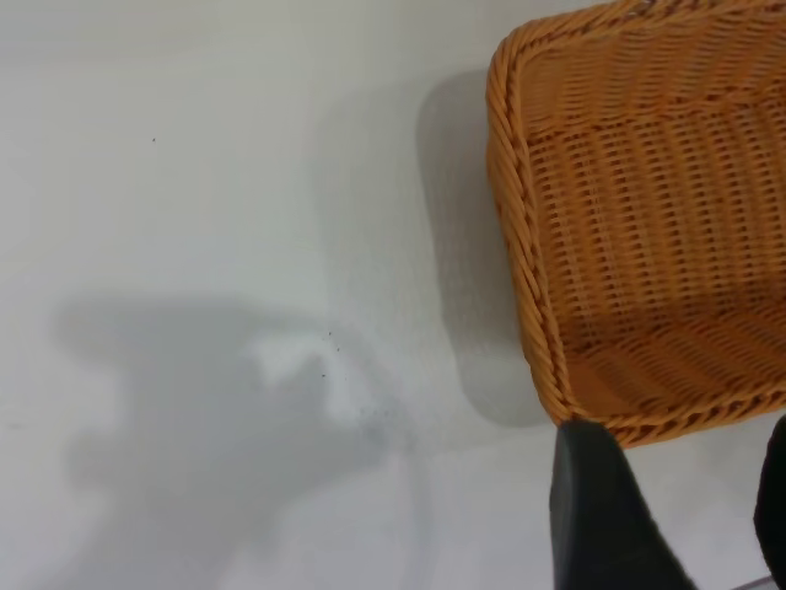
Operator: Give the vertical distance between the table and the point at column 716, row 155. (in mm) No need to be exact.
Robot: The point at column 716, row 155 is 15 millimetres above the table.
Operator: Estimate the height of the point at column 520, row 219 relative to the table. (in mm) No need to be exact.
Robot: The point at column 520, row 219 is 86 millimetres above the table.
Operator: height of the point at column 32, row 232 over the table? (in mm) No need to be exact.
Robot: Measured up from the table, the point at column 32, row 232 is at 0 millimetres.
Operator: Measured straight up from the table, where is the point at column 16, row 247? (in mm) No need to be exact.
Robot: The point at column 16, row 247 is 0 millimetres above the table.
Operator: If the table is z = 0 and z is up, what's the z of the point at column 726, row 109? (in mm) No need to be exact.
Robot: Relative to the table, the height of the point at column 726, row 109 is 16 millimetres.
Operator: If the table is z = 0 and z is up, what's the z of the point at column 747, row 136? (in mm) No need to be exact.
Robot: The point at column 747, row 136 is 16 millimetres above the table.
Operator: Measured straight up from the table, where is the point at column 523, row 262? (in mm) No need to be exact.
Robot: Measured up from the table, the point at column 523, row 262 is at 86 millimetres.
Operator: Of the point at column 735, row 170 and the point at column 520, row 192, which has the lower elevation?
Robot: The one that's lower is the point at column 735, row 170.
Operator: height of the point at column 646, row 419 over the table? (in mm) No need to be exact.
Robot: The point at column 646, row 419 is 94 millimetres above the table.
